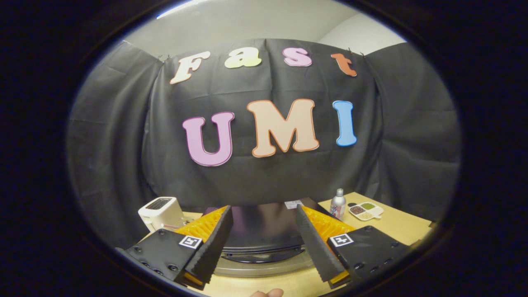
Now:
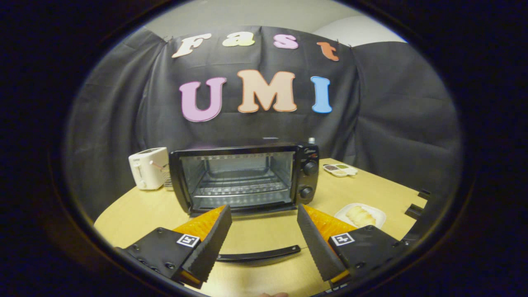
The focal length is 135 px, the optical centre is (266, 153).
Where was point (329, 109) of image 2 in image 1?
[354, 139]
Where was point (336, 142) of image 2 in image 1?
[361, 176]
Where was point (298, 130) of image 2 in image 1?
[322, 170]
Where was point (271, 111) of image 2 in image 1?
[290, 152]
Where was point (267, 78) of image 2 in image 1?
[283, 110]
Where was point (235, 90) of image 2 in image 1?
[247, 127]
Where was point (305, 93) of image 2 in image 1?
[327, 124]
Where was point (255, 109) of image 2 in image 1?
[272, 153]
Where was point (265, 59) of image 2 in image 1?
[277, 83]
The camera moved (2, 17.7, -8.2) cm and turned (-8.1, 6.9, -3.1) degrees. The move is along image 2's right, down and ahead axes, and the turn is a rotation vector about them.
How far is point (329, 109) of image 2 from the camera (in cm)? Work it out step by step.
Same point in image 1: (354, 139)
Lens distortion: too large to triangulate
Estimated depth ≈ 81.5 cm
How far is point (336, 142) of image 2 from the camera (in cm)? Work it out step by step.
Same point in image 1: (361, 176)
Lens distortion: too large to triangulate
Estimated depth ≈ 90.3 cm
